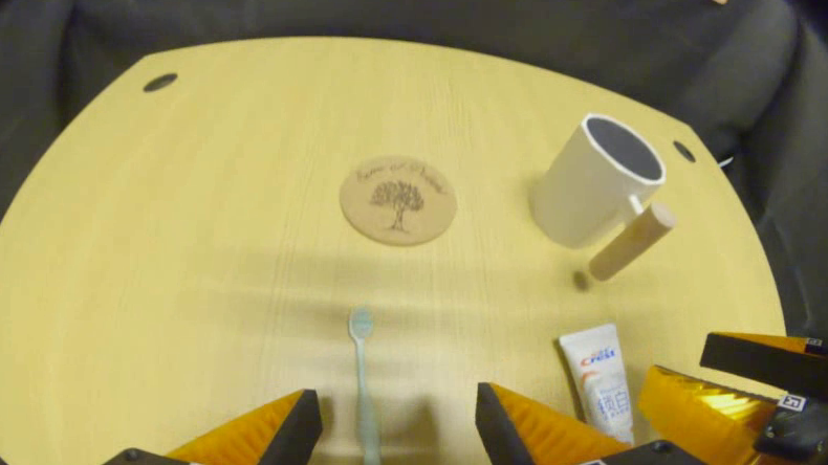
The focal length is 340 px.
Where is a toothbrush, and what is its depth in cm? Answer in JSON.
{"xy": [358, 322], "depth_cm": 21.4}
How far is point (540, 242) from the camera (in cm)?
27.0
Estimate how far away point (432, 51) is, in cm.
44.1
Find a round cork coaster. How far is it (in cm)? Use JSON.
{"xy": [395, 194], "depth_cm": 27.1}
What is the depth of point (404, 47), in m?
0.440
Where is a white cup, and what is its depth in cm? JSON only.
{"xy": [591, 194], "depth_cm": 21.7}
